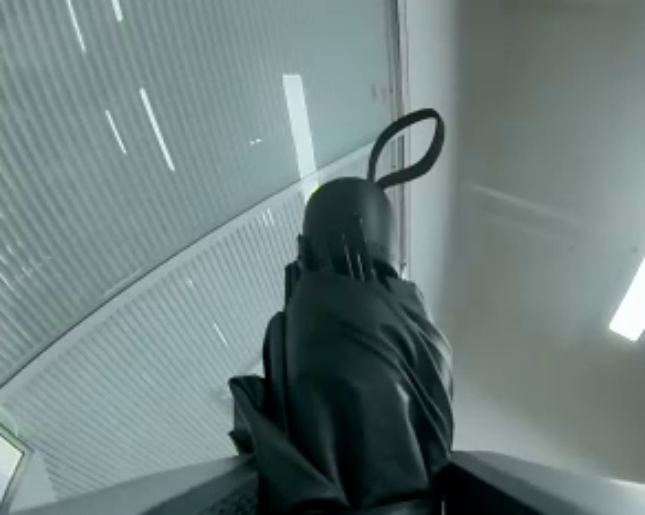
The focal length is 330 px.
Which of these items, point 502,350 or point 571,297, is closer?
point 571,297

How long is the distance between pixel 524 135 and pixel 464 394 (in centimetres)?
222.1

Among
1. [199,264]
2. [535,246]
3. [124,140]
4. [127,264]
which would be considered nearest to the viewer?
[124,140]

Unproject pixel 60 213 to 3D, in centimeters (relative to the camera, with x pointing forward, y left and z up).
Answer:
(62.4, 55.2, 10.4)

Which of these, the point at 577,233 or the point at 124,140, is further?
the point at 577,233

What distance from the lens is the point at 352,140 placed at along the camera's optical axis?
1.205m

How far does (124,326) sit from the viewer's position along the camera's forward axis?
31.67 inches

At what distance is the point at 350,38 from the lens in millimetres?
1024

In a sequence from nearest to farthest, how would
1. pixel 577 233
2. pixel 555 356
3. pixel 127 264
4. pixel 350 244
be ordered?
pixel 350 244, pixel 127 264, pixel 577 233, pixel 555 356

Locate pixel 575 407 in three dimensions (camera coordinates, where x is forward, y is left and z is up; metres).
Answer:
(2.357, -2.309, -1.348)

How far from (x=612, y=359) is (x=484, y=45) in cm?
271.5

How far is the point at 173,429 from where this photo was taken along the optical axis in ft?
3.327

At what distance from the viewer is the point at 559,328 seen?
2.470 meters

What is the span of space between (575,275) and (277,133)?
8.061ft

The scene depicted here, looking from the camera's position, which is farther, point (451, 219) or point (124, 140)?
point (451, 219)

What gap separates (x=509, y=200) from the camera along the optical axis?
7.386 ft

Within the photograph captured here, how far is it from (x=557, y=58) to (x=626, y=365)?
2.535 m

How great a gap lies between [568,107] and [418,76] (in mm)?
1204

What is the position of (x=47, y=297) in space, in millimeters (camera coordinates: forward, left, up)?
(641, 616, -73)

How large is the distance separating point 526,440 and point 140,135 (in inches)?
124.12

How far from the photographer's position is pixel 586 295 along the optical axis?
2.165 meters

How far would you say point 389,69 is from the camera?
1220 mm

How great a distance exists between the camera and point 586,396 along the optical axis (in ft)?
7.810
